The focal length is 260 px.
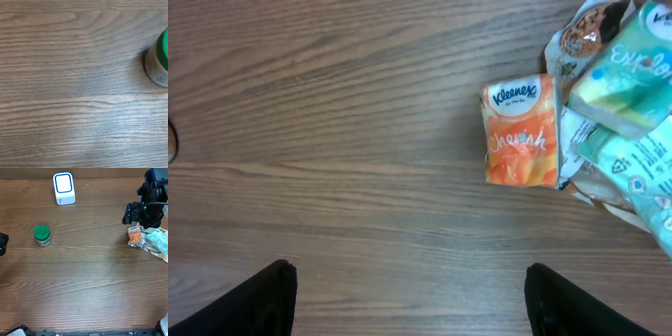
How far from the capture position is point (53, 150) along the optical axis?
0.34 m

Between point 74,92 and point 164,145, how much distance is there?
0.14 meters

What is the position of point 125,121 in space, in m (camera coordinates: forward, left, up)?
(0.343, -0.056, -0.048)

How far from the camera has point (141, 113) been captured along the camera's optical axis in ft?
1.13

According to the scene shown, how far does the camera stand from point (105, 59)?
35.9cm

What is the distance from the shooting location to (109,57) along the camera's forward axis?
36.0 centimetres

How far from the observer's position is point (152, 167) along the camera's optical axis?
0.33 meters

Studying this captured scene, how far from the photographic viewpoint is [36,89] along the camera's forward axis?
350 millimetres

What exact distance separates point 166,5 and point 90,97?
7.16 inches

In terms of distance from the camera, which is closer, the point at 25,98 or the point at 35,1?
the point at 25,98

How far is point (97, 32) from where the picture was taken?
14.44 inches

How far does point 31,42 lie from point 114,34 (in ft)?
0.38

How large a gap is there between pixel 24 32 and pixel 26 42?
1.6cm

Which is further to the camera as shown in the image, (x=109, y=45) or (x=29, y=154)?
(x=109, y=45)

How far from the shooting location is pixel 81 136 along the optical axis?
339 millimetres

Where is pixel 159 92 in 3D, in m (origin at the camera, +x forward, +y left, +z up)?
(0.350, -0.104, -0.012)

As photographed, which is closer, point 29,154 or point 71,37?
point 29,154

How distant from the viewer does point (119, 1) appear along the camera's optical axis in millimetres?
377

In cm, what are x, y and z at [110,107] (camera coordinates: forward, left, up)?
(34.6, -3.6, -3.1)

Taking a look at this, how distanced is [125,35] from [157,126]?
0.440 feet

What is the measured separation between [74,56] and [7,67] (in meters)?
0.09
